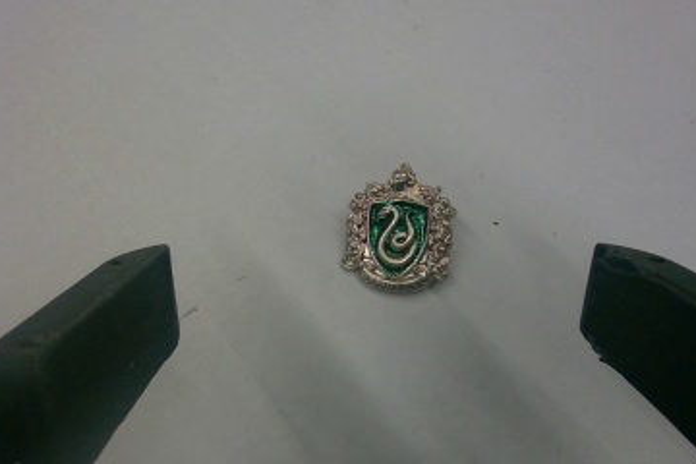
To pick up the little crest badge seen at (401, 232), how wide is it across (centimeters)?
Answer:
3.2 cm.
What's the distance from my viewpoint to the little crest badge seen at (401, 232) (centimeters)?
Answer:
12.8 cm.
